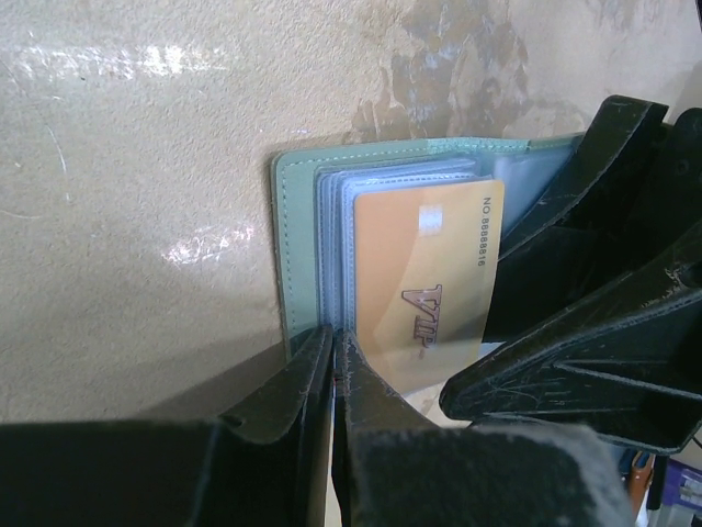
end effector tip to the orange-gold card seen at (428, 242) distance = 1.8 inches
